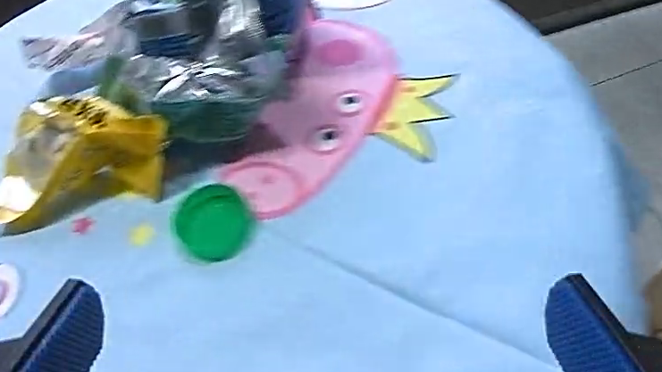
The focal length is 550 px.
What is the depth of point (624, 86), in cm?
106.3
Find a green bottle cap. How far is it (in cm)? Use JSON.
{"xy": [213, 223], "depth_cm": 25.0}
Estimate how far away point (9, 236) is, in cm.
27.1
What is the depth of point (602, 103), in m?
1.038
